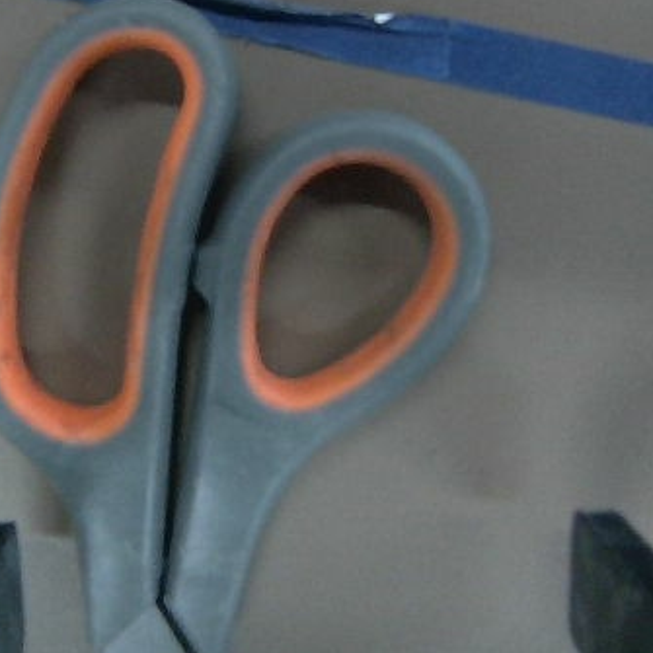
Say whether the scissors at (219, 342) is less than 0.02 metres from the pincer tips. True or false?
False.
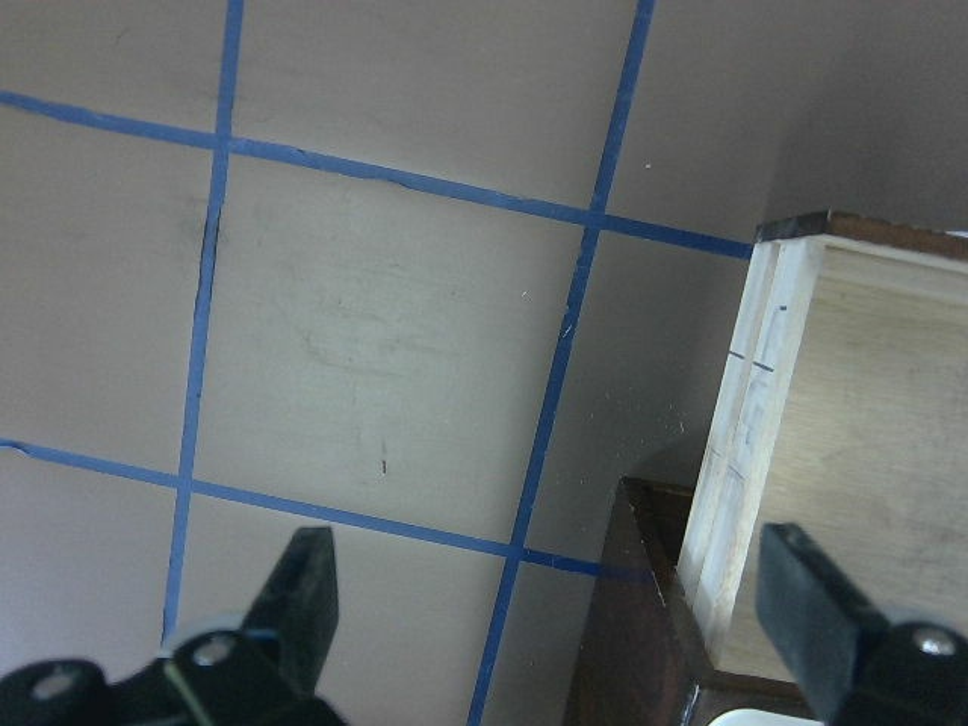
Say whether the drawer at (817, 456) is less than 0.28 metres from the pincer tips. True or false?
True.
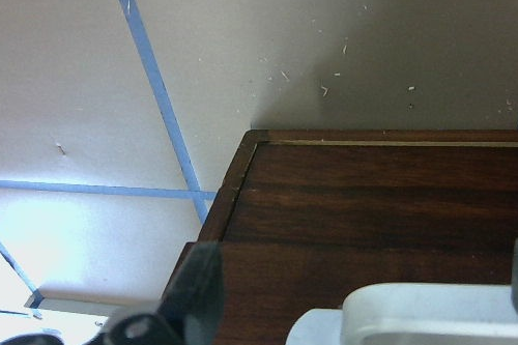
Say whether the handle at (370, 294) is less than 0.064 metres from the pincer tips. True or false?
True.
